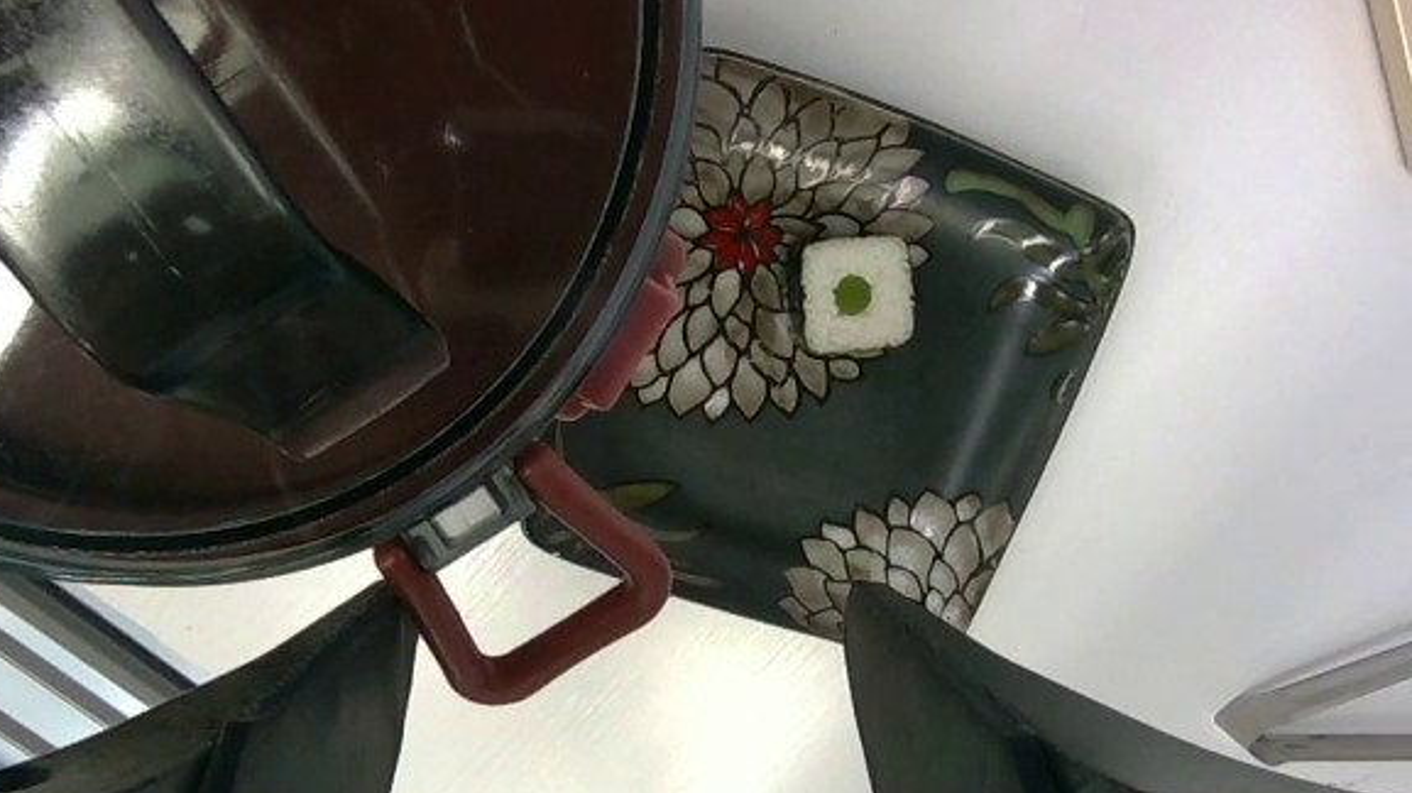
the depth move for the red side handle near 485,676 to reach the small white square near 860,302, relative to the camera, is farther
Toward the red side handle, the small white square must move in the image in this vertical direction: down.
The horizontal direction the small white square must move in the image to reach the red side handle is left.
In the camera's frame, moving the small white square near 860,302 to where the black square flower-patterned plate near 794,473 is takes 2 cm to the left, 6 cm down and 4 cm forward.
